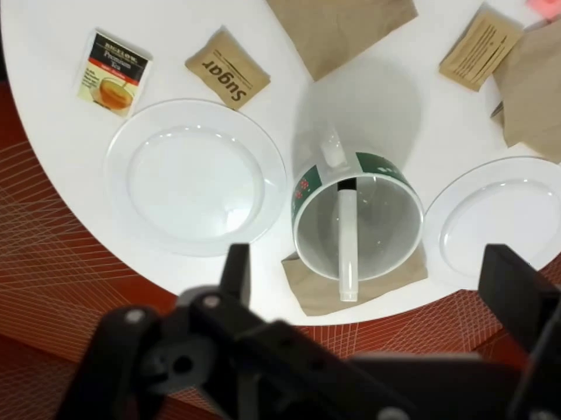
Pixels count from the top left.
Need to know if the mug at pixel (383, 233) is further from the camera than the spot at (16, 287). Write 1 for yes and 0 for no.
0

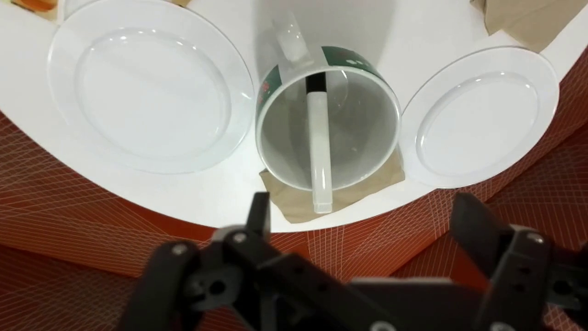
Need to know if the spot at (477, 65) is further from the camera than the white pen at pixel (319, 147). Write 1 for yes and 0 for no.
1

